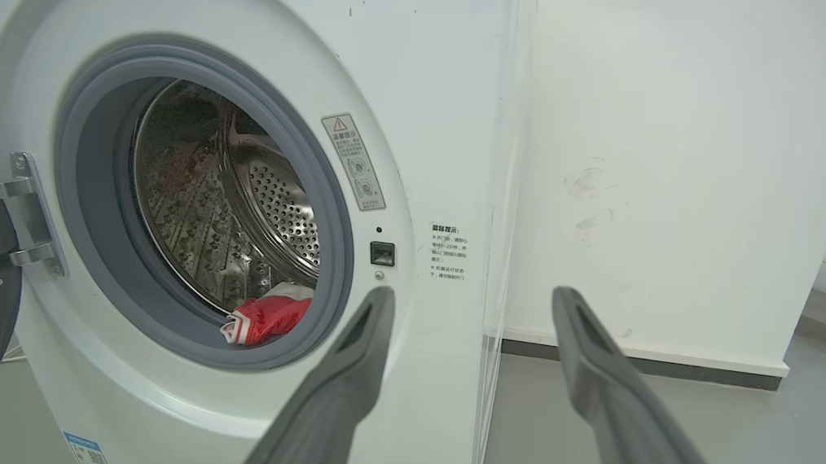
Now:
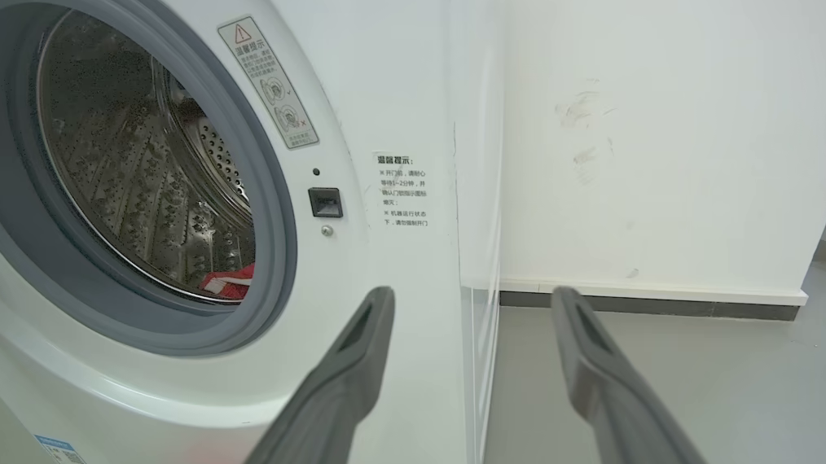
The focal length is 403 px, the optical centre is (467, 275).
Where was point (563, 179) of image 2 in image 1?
[567, 241]
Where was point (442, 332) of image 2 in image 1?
[463, 367]
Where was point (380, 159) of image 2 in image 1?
[434, 227]
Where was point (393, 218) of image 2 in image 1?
[437, 272]
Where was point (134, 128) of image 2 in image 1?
[195, 163]
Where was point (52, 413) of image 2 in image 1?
[89, 411]
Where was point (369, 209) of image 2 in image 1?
[419, 263]
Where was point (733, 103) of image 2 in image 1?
[722, 189]
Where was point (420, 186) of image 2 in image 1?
[462, 249]
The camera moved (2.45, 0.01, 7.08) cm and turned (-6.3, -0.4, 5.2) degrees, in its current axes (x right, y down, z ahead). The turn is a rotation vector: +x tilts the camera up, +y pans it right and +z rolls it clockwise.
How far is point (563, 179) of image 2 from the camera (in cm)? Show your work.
Same point in image 1: (567, 241)
Lens distortion: small
Without the rotation = (567, 241) rotated by (6.3, 0.4, -5.2) degrees = (566, 186)
Parallax in y = 186 - 179 = 7 px, too small to triangulate
Depth by eye: about 85.0 cm
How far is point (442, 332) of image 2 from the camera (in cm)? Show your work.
Same point in image 1: (463, 367)
Lens distortion: small
Without the rotation = (463, 367) rotated by (6.3, 0.4, -5.2) degrees = (472, 321)
Parallax in x = 472 - 442 = 30 px
Pixels from centre = 472 - 467 = 5 px
Depth = (focal length * move right - pixels from centre * move ahead) / parallax = (403 * 2.45 - 5 * 7.08) / 30 = (987.35 - 35.4) / 30 = 951.95 / 30 = 31.7 cm
